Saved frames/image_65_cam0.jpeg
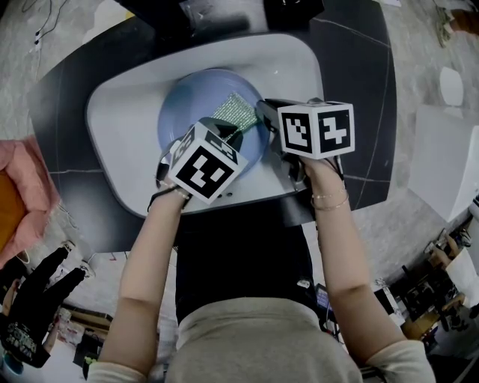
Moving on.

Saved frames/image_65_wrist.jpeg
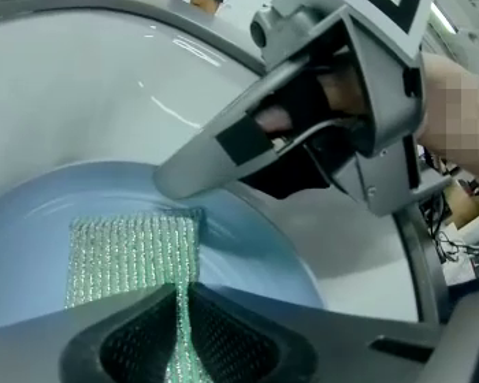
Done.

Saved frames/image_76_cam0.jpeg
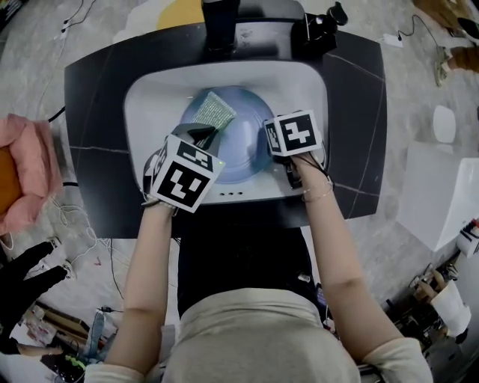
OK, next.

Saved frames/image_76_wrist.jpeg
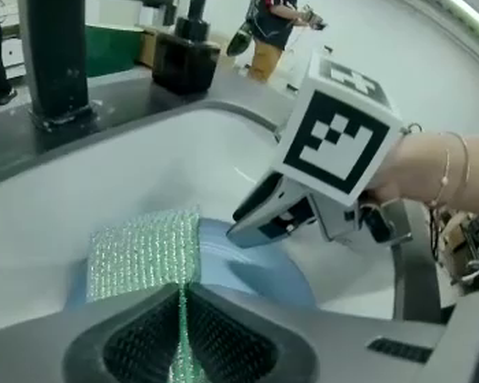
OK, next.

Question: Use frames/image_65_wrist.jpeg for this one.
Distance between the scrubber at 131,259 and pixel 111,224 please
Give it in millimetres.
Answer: 25 millimetres

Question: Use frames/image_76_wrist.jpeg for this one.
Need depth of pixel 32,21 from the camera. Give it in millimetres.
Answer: 66 millimetres

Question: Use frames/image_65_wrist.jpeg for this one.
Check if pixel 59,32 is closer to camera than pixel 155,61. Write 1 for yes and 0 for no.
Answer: 1

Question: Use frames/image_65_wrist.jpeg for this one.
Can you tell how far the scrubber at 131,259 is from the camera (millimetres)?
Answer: 108 millimetres

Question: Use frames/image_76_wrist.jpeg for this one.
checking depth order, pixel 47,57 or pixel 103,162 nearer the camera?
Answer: pixel 47,57

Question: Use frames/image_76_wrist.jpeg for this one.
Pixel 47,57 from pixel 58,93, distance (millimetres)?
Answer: 31 millimetres

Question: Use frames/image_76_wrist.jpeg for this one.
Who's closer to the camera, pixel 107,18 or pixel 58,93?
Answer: pixel 58,93

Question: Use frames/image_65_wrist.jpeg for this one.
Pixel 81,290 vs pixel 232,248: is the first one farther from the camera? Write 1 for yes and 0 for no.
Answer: 0

